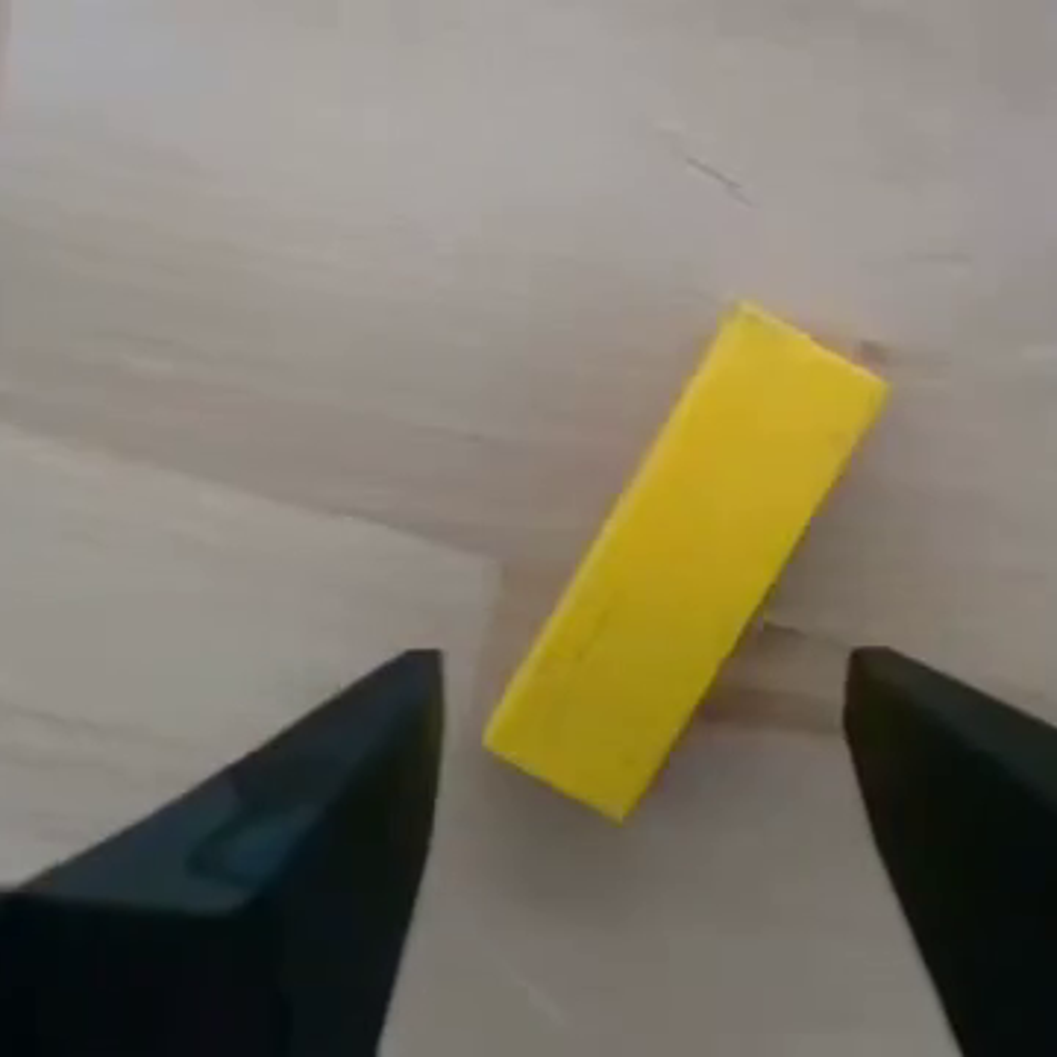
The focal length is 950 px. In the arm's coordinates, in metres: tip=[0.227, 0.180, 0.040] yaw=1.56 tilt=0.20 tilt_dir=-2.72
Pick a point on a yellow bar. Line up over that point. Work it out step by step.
Yellow bar: pixel (685, 568)
Where the gripper would land: (670, 646)
Offset right in the image ≈ 0.001 m
Offset up in the image ≈ 0.010 m
Image right, in the arm's axes = (cos(yaw), sin(yaw)) = (cos(1.56), sin(1.56)) = (0.011, 1.000)
Image up, in the arm's axes = (-sin(yaw), cos(yaw)) = (-1.000, 0.011)
Move = offset right * image right + offset up * image up = 0.001 * (0.011, 1.000) + 0.010 * (-1.000, 0.011) = (-0.010, 0.001) m
Goal = tip + move = (0.227, 0.180) + (-0.010, 0.001) = (0.217, 0.181) m
Length of the move = sqrt((-0.010)^2 + 0.001^2) = 0.010 m
Already lined up (within 0.02 m)? 0.010 < 0.02, so yes
